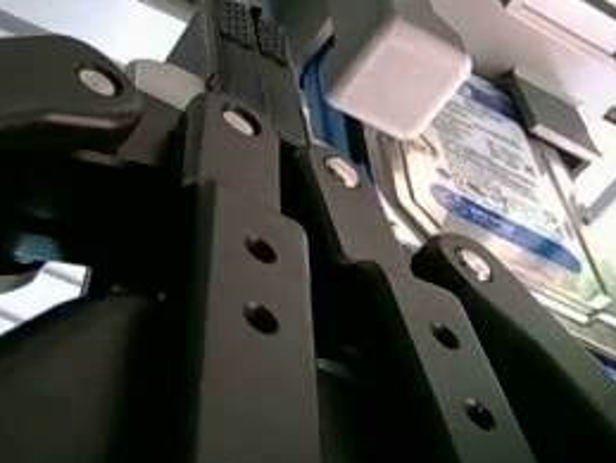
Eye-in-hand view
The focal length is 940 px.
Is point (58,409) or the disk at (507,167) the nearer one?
Point (58,409).
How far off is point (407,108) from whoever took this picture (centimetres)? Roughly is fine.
Roughly 24 cm.
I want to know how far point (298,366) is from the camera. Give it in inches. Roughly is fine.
Roughly 3 in.
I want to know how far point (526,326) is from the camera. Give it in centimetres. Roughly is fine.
Roughly 12 cm.
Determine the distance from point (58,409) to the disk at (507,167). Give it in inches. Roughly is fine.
Roughly 11 in.
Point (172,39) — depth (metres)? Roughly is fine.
Roughly 0.38 m.
